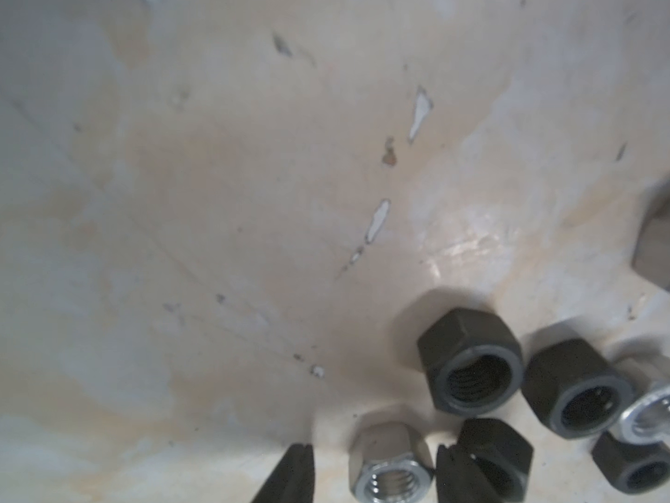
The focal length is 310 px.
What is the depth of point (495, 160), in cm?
6.5
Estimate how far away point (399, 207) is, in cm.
6.8
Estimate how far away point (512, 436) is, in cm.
9.7
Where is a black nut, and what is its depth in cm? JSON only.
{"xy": [471, 351], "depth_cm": 7.1}
